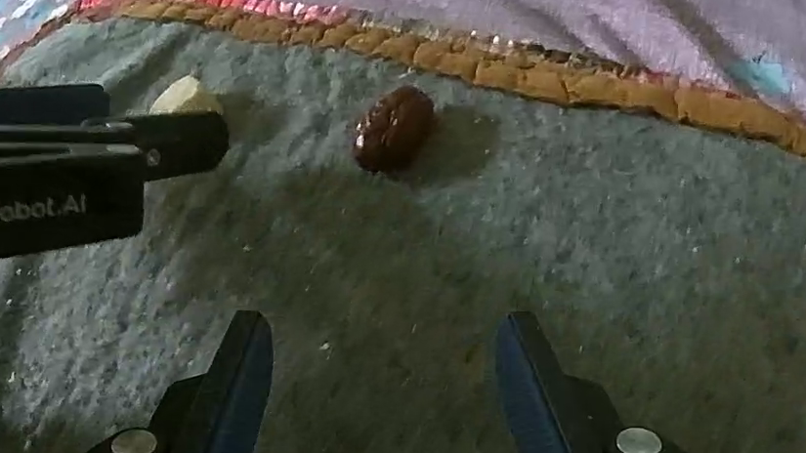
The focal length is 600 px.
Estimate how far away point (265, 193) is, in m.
0.189
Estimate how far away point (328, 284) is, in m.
0.164
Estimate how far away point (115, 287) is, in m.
0.179
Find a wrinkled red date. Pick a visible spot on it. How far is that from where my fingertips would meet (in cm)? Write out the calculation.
Where the fingertips would meet: pixel (381, 342), depth ≈ 12.9 cm
Wrinkled red date: pixel (388, 137), depth ≈ 17.7 cm
Ahead = object depth - fingertip depth = 17.7 - 12.9 = 4.8 cm
Right of the fingertips ≈ 0.2 cm
Down from the fingertips ≈ -4.8 cm
Distance = √(ahead² + right² + down²) = √(4.8² + 0.2² + (-4.8)²) = 6.8 cm
